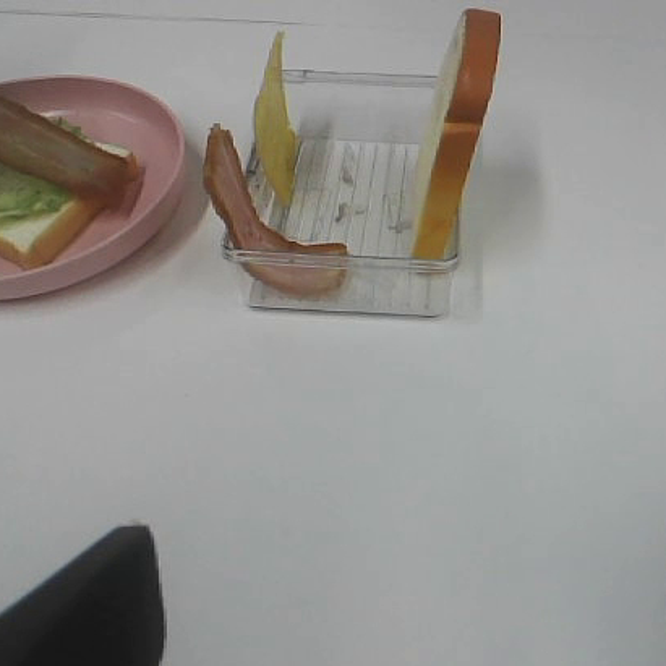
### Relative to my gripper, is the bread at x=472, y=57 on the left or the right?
right

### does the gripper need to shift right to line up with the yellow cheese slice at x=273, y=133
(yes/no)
no

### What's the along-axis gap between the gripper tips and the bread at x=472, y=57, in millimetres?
352 mm

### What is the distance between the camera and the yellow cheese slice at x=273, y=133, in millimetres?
523 mm

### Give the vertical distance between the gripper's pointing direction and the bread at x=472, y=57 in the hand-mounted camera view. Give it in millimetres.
up by 68 mm

